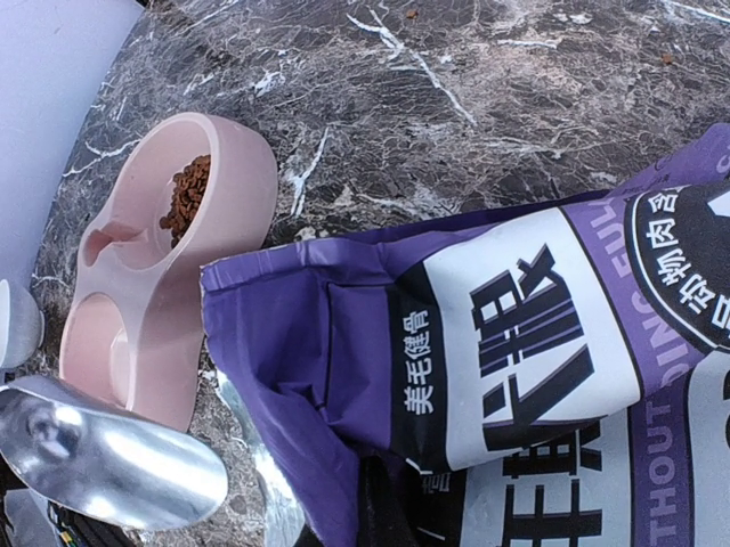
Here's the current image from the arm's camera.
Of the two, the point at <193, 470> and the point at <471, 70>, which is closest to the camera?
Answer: the point at <193, 470>
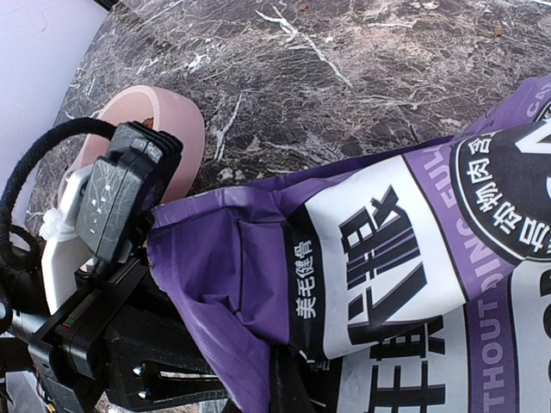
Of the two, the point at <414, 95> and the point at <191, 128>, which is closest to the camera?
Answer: the point at <414, 95>
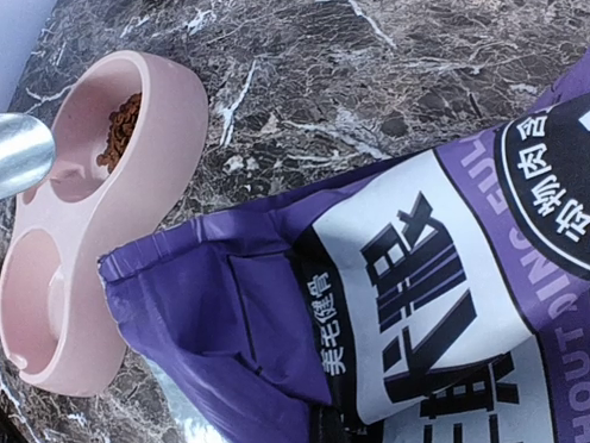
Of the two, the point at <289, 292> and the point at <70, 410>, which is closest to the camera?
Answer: the point at <289, 292>
